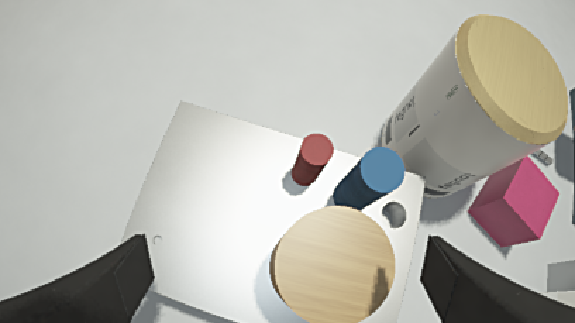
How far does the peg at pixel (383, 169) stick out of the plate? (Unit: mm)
47

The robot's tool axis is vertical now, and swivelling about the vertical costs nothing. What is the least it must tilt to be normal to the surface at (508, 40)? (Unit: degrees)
0

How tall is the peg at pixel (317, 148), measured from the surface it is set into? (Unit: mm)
36

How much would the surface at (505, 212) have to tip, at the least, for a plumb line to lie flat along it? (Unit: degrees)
1

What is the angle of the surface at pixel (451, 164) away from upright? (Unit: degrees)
0

